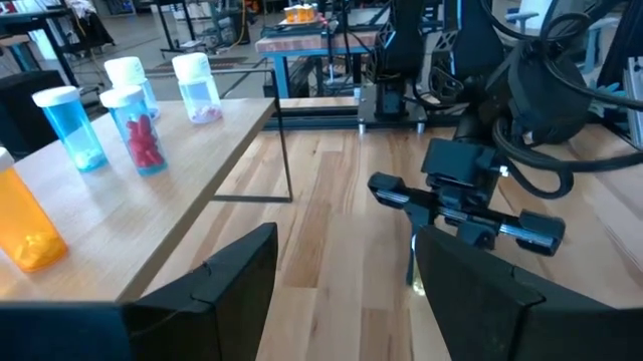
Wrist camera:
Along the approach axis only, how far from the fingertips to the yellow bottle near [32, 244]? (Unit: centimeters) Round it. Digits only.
5
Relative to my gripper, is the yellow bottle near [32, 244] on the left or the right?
left
